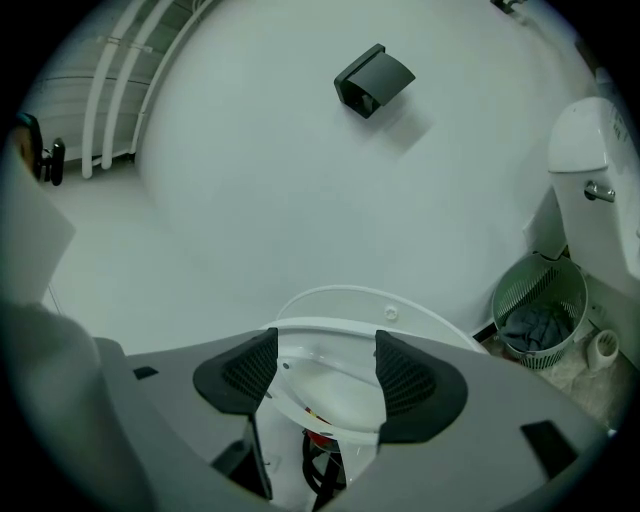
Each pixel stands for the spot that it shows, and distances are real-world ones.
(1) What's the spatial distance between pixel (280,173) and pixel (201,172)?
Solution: 0.447 m.
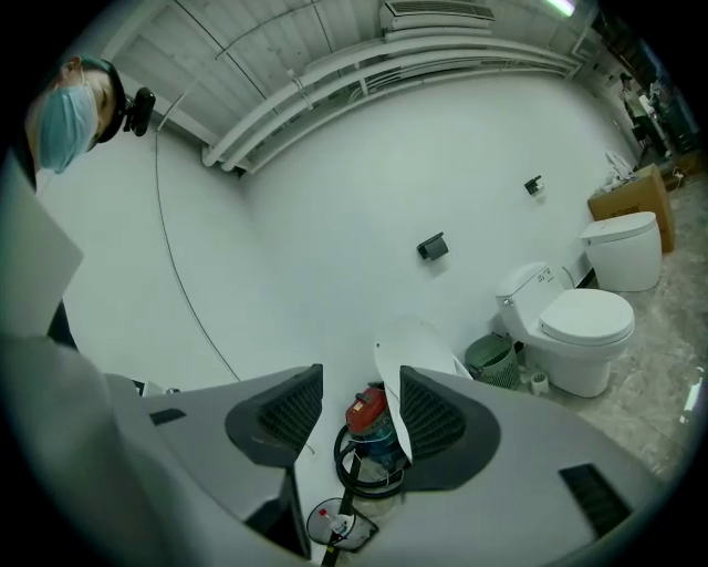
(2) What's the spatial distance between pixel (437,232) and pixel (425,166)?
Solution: 0.547 m.
